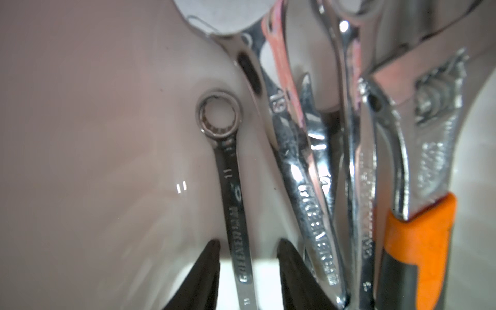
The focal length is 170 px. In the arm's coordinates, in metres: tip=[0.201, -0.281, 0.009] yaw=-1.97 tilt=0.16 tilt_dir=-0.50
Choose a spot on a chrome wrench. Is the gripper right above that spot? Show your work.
Chrome wrench: at (221, 137)
Going straight down, the gripper lands at: (248, 250)
Offset right in the image ≈ -0.012 m
Offset up in the image ≈ 0.060 m
Image right, in the arm's axes = (cos(yaw), sin(yaw)) = (cos(-1.97), sin(-1.97)) = (-0.389, -0.921)
Image up, in the arm's axes = (-sin(yaw), cos(yaw)) = (0.921, -0.389)
Move = offset right × image right + offset up × image up = -0.012 × (-0.389, -0.921) + 0.060 × (0.921, -0.389) = (0.060, -0.012) m
Goal = tip + move = (0.201, -0.281) + (0.060, -0.012) = (0.261, -0.293) m
Length of the move = √(0.060² + (-0.012)²) = 0.061 m
Lined up (within 0.02 m)? 0.061 ≥ 0.02, so no
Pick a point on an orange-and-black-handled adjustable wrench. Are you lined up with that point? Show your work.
Orange-and-black-handled adjustable wrench: at (426, 89)
Going straight down, the gripper lands at: (248, 250)
Offset right in the image ≈ 0.057 m
Offset up in the image ≈ 0.077 m
Image right, in the arm's axes = (cos(yaw), sin(yaw)) = (cos(-1.97), sin(-1.97)) = (-0.389, -0.921)
Image up, in the arm's axes = (-sin(yaw), cos(yaw)) = (0.921, -0.389)
Move = offset right × image right + offset up × image up = 0.057 × (-0.389, -0.921) + 0.077 × (0.921, -0.389) = (0.049, -0.082) m
Goal = tip + move = (0.201, -0.281) + (0.049, -0.082) = (0.250, -0.363) m
Length of the move = √(0.049² + (-0.082)²) = 0.096 m
Lined up (within 0.02 m)? 0.096 ≥ 0.02, so no
